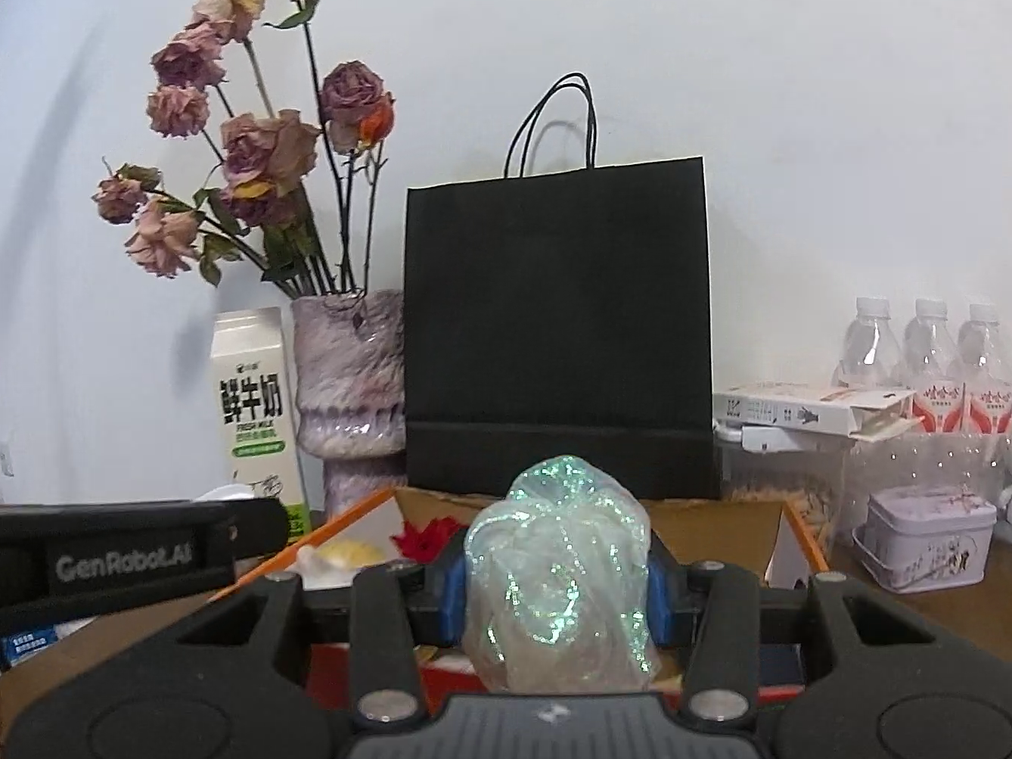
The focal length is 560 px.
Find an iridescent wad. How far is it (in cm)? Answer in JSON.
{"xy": [558, 580], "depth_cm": 11.0}
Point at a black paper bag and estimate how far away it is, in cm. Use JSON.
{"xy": [554, 331], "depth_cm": 43.1}
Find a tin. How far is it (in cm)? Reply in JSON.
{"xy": [929, 539], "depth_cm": 35.4}
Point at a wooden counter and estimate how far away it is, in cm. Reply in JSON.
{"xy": [1009, 626], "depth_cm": 28.3}
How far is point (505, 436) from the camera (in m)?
0.452
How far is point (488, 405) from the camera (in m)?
0.454
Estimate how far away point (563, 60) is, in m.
0.495
